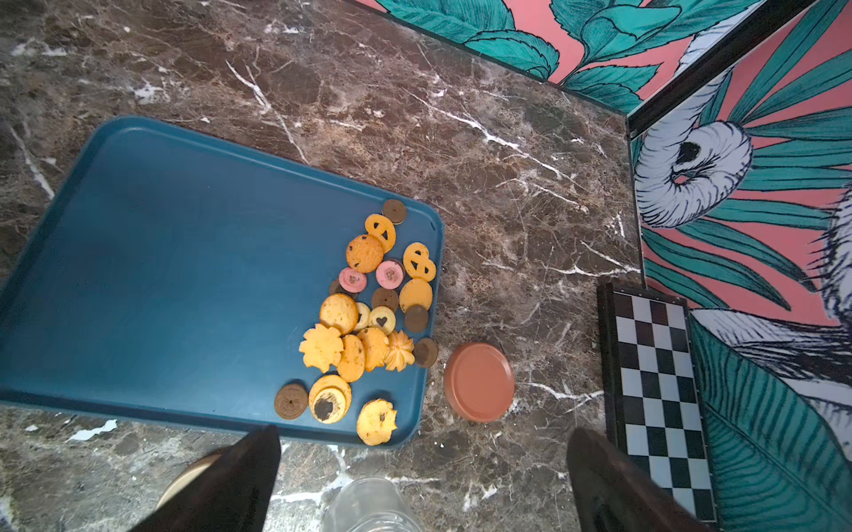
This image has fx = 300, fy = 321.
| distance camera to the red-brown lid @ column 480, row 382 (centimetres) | 34 |
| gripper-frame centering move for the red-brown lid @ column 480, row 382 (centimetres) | 6 right and 17 down |
